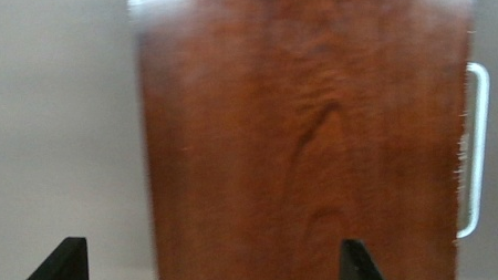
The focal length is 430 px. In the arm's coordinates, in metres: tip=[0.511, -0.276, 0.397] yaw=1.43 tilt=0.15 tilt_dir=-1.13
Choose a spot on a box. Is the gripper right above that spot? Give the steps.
Box: pixel (302, 150)
Spot straight below the gripper: (255, 137)
Offset right in the picture ≈ 0.038 m
Offset up in the picture ≈ -0.010 m
Picture right, in the arm's axes = (cos(yaw), sin(yaw)) = (cos(1.43), sin(1.43)) = (0.140, 0.990)
Picture up, in the arm's axes = (-sin(yaw), cos(yaw)) = (-0.990, 0.140)
Move = offset right × picture right + offset up × picture up = 0.038 × (0.140, 0.990) + (-0.010) × (-0.990, 0.140) = (0.015, 0.036) m
Target = tip + move = (0.511, -0.276) + (0.015, 0.036) = (0.526, -0.240) m
Length of the move = √(0.015² + 0.036²) = 0.039 m
Lined up (within 0.02 m)? 0.039 ≥ 0.02, so no
